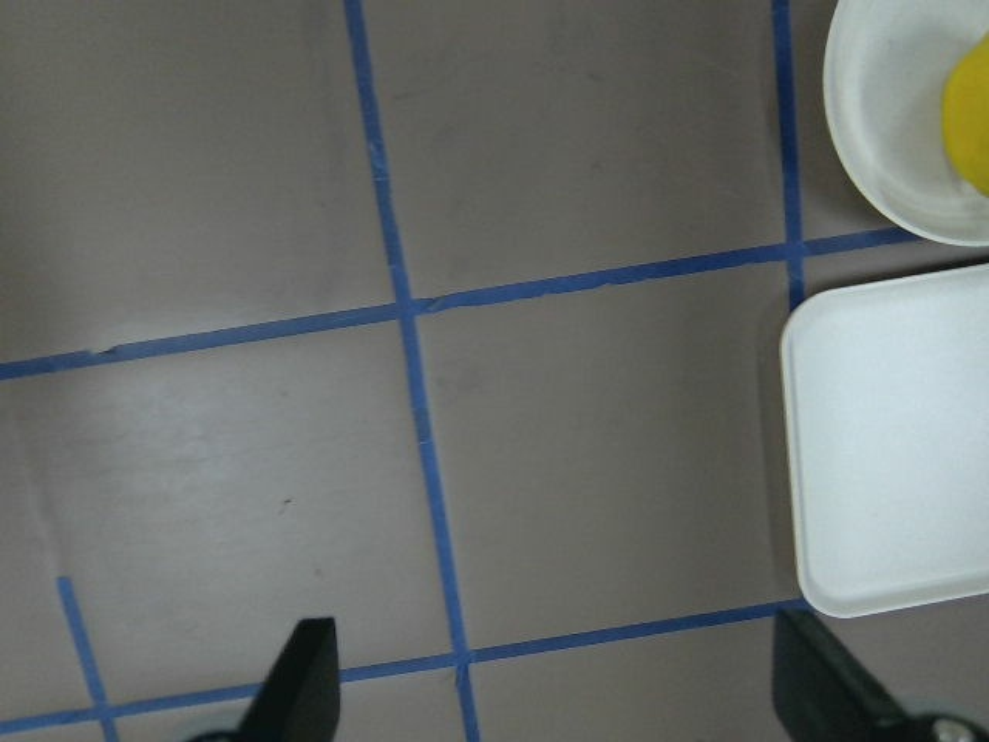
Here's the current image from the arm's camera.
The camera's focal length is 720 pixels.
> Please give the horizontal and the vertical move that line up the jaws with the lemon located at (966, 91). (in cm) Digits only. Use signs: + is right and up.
23.9, 18.2
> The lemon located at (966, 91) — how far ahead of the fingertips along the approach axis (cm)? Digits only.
24.5
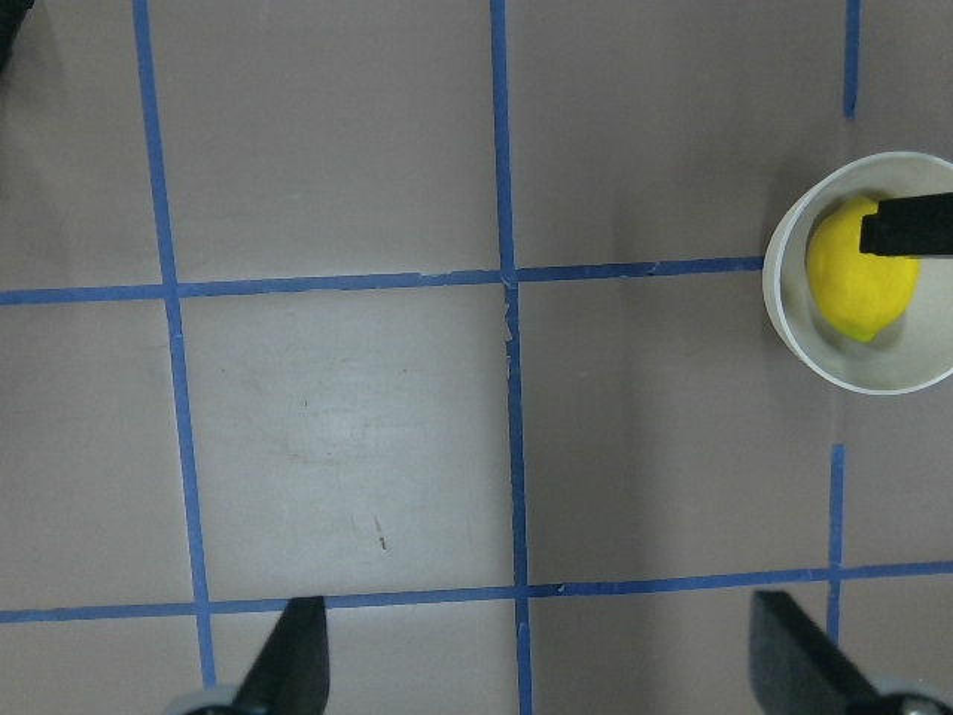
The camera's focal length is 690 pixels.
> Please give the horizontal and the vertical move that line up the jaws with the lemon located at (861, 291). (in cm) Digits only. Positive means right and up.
23.0, 6.9
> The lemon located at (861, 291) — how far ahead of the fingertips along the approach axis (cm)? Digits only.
29.5
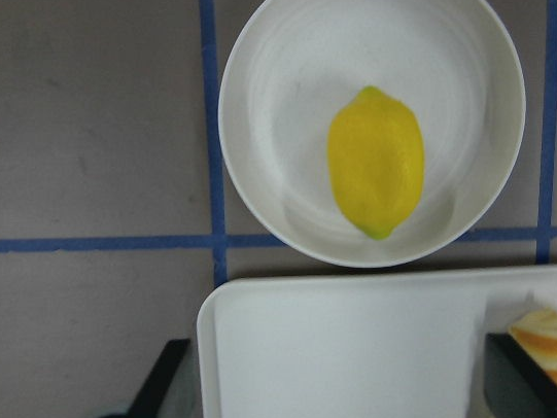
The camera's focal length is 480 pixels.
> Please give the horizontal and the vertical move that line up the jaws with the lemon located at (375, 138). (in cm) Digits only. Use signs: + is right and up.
3.1, 6.6
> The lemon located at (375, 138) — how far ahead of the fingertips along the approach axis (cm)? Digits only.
12.3
